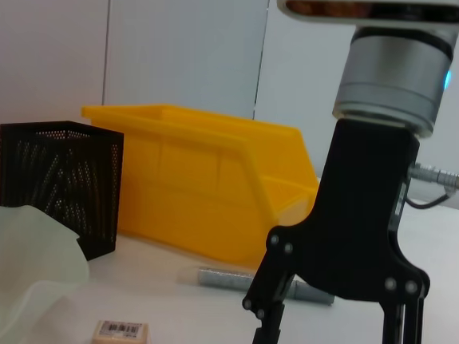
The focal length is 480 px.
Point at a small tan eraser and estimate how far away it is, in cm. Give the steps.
Location: (120, 329)
Edge pixels: (94, 332), (148, 332)
Span in pixels = 148 - 94 = 54 px
Physical span ≈ 3.3 cm
Depth = focal length * physical span / span in pixels = 480 * 3.3 / 54 = 29.3 cm
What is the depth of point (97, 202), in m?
0.419
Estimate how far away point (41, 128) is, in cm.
43.7
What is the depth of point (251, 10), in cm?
86.6
